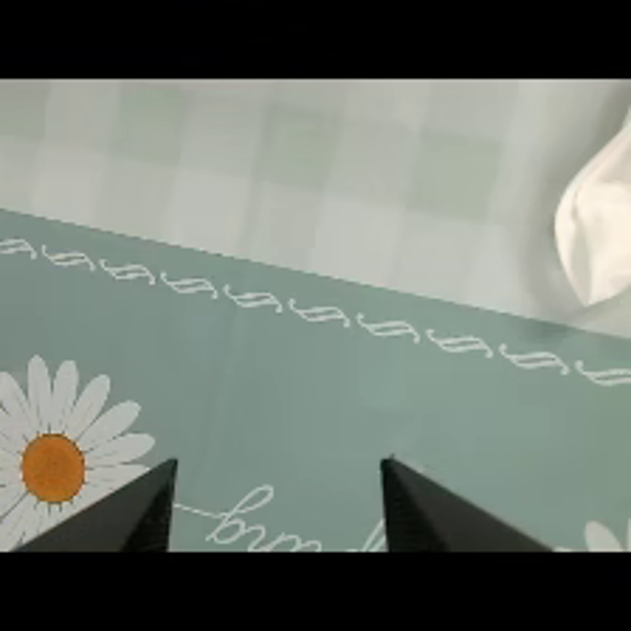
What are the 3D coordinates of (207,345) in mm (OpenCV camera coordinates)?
(-34, -3, 332)

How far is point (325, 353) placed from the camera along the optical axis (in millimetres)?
321

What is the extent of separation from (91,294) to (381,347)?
6.07 inches

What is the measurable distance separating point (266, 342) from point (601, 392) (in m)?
0.16

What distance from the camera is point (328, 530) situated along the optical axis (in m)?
0.32

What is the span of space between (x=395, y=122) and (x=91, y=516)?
0.24 m

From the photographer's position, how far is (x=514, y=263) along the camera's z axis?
30.3 cm

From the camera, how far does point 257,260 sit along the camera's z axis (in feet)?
1.07

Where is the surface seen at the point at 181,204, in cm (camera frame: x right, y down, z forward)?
(-4.7, -7.6, 33.2)

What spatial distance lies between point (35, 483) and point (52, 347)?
2.90 inches

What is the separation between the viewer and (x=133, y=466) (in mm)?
338

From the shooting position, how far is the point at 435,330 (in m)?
0.31

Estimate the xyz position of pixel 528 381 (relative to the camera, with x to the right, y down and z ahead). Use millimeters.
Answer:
(120, 14, 304)

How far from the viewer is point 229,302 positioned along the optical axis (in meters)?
0.33

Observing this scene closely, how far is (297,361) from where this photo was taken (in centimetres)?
32.4

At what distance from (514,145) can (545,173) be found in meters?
0.02

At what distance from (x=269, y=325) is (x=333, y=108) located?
11.1 centimetres

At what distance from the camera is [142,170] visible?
0.34 meters
